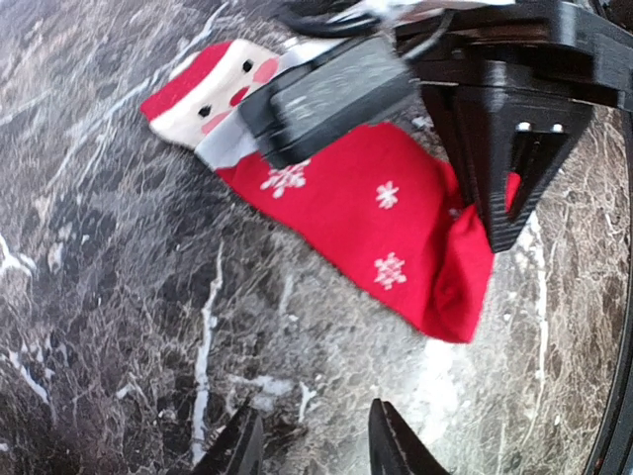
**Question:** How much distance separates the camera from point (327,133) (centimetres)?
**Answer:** 9.2 cm from the camera.

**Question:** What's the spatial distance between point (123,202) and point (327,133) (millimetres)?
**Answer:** Straight line: 124 mm.

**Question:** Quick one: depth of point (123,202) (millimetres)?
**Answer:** About 161 mm from the camera.

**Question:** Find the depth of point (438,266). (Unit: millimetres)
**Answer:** Its depth is about 148 mm.

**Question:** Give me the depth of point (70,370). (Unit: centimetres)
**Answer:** It's roughly 13.5 cm from the lens.

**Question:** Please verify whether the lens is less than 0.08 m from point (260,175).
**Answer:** no

